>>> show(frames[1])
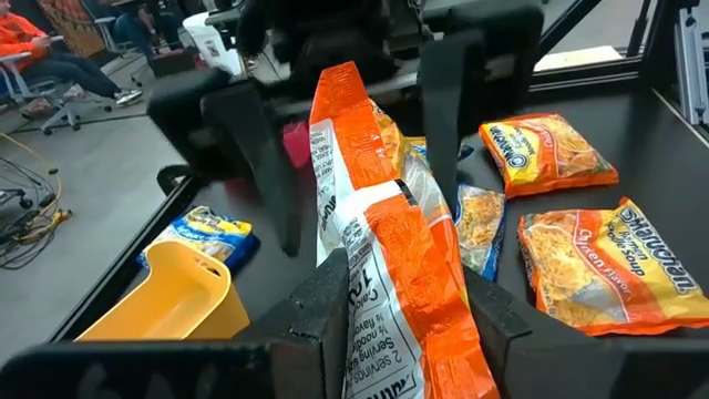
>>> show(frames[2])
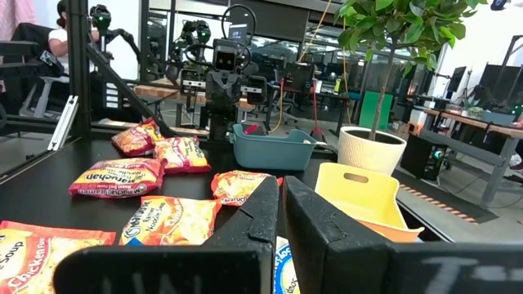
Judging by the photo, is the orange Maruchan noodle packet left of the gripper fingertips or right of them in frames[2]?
left
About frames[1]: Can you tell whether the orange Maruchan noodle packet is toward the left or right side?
right
